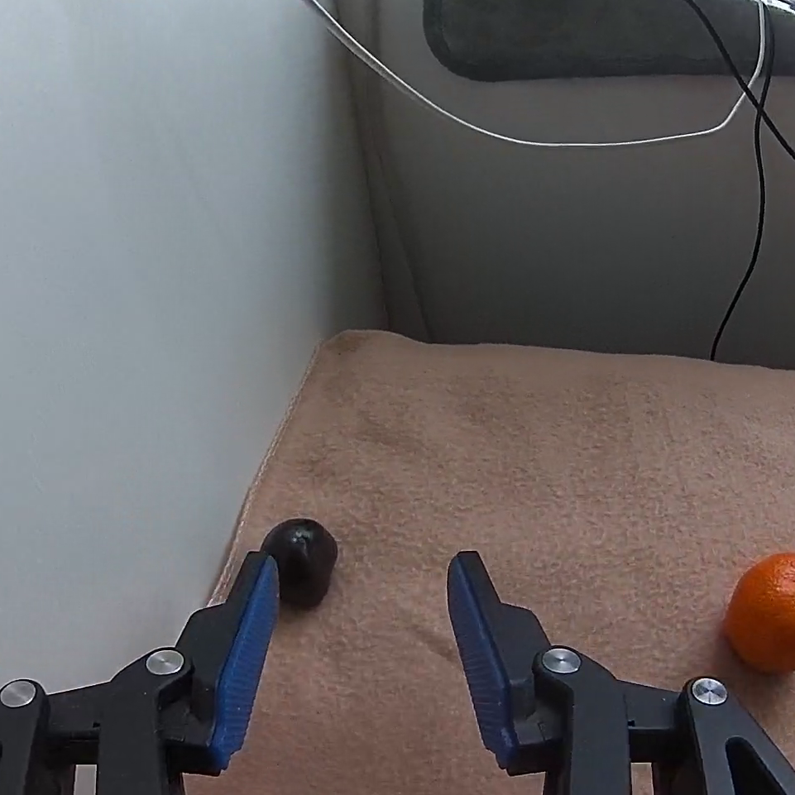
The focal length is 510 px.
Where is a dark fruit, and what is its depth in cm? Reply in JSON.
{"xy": [301, 559], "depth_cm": 14.5}
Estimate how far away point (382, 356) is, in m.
0.232
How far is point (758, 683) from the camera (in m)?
0.106
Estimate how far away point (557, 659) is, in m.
0.075
